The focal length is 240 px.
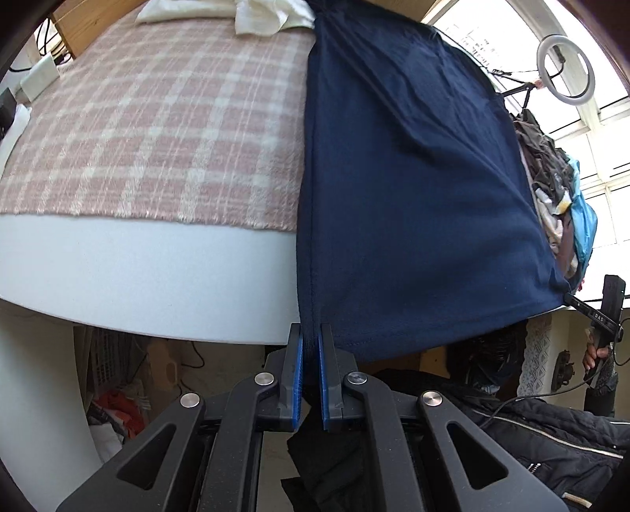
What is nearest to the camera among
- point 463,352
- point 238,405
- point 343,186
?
point 238,405

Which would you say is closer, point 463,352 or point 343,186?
point 343,186

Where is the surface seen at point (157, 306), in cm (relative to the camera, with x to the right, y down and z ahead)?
(-10.0, 2.6, 13.3)

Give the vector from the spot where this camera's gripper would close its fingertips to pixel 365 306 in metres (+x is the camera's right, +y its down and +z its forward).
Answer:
(0.036, -0.008, 0.029)

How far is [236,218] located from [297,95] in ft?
0.46

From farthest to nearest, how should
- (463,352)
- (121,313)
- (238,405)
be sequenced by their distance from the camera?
(463,352) → (121,313) → (238,405)

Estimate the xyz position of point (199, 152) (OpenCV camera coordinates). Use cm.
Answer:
(-8.4, -8.5, 15.3)

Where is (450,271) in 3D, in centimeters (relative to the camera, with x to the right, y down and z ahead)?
(12.3, 0.5, 19.1)

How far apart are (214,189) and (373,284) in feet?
0.42

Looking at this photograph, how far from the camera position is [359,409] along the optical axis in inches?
2.53

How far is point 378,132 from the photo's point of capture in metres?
0.19

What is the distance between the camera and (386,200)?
0.18 m

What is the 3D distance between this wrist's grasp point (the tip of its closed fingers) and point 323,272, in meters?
0.04

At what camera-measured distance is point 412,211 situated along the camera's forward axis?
19.0 cm

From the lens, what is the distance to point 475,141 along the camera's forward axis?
0.26 meters

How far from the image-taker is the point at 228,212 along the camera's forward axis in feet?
0.51

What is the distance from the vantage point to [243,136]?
0.17 m

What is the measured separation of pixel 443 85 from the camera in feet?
0.90

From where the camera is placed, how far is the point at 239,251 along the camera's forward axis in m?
0.15

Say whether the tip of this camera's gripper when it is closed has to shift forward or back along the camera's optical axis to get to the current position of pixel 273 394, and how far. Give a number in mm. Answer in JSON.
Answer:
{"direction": "back", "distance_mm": 60}

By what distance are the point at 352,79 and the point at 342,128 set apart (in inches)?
3.25

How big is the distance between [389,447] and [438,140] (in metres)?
0.28

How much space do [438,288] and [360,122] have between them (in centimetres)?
16.0

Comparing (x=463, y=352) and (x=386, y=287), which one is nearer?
(x=386, y=287)

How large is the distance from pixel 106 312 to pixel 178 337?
0.06 m

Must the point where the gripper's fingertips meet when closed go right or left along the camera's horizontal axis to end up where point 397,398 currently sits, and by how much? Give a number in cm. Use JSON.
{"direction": "right", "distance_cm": 2.8}
